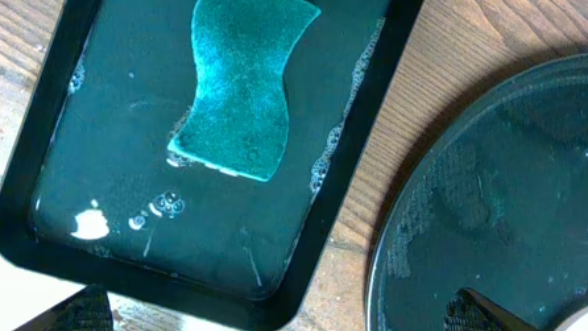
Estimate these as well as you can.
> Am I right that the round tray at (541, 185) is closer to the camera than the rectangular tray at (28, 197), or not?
no
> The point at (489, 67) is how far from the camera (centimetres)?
around 32 cm
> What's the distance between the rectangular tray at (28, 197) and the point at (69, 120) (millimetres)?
around 54 mm
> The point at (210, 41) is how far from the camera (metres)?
around 0.25 m
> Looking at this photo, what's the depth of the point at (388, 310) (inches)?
around 13 in
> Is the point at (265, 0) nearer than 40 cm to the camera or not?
yes
